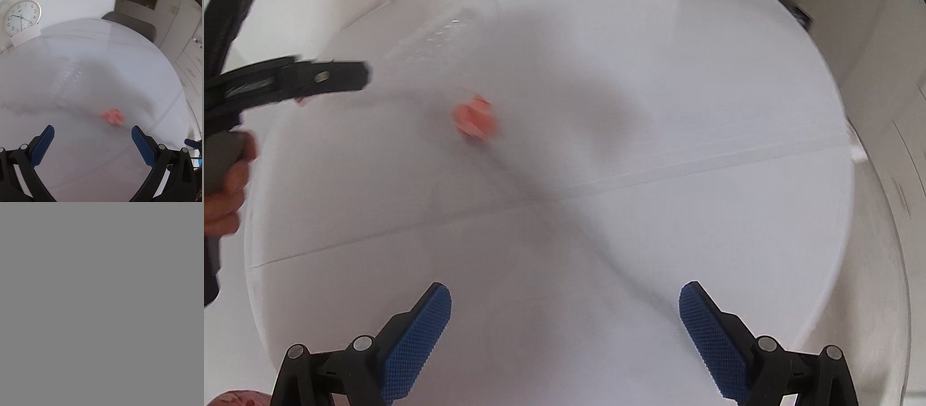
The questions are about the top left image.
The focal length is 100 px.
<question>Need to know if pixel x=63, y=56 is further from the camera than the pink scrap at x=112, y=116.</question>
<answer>yes</answer>
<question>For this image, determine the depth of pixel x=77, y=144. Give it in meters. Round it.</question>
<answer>about 0.20 meters</answer>
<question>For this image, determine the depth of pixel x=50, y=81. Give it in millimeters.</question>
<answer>about 268 millimeters</answer>
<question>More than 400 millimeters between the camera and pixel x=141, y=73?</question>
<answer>no</answer>
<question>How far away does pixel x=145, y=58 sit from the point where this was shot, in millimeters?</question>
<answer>about 390 millimeters</answer>
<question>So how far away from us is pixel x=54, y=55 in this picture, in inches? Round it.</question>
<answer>about 13 inches</answer>
